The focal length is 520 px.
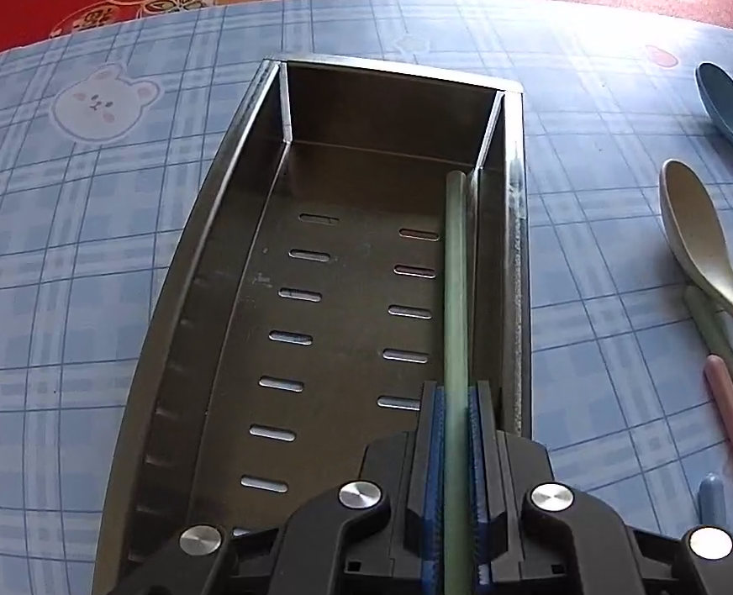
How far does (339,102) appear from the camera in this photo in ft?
0.613

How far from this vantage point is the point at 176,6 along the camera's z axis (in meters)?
0.267

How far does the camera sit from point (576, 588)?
5.9 cm

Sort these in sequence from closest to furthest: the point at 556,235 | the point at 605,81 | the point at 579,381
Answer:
the point at 579,381, the point at 556,235, the point at 605,81

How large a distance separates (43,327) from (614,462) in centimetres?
20.5

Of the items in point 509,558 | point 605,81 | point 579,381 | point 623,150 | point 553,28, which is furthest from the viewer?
point 553,28

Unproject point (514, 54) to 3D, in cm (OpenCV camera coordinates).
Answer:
(7.6, -13.1, 24.9)

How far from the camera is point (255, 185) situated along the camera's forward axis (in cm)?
17.3

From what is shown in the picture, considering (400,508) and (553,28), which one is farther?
(553,28)

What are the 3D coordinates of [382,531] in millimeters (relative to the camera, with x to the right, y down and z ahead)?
(1, 38, 79)

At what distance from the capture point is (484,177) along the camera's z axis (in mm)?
180

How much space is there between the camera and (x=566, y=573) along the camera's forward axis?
6.5 cm

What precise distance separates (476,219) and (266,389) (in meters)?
0.092

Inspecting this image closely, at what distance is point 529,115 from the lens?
0.224 meters

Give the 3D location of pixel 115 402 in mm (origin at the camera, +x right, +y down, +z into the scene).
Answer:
(-84, 35, 155)

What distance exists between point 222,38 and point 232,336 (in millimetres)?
176

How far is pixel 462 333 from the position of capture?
15.3 centimetres

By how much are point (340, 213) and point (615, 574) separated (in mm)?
152

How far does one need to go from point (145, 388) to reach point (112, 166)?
0.127m

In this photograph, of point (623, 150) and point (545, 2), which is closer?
point (623, 150)

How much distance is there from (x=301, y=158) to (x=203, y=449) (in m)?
0.114

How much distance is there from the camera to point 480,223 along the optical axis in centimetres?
17.3

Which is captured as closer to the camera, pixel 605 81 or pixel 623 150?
pixel 623 150
